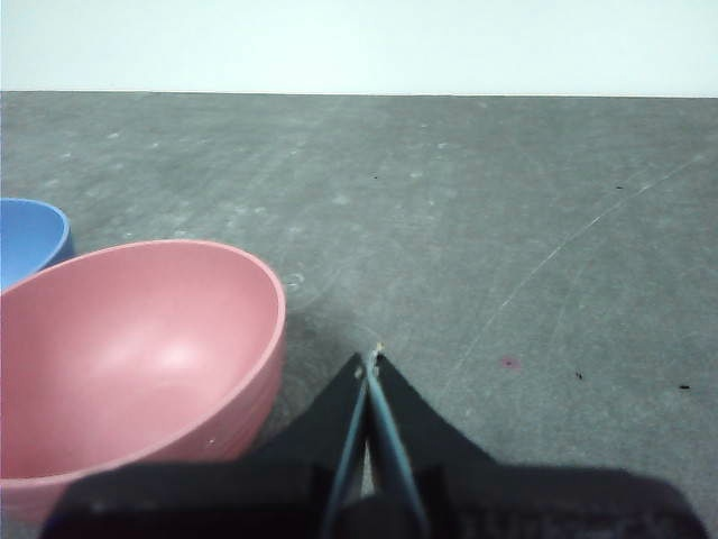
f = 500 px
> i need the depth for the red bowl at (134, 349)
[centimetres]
Its depth is about 28.4 centimetres.
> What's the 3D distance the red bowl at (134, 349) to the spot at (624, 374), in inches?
Estimated: 10.7 inches.
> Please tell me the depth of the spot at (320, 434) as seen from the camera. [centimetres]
8.8 centimetres.
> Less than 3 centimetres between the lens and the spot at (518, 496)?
no
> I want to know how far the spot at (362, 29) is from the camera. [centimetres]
Close to 72.2 centimetres.
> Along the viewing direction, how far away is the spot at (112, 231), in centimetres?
44.8 centimetres.
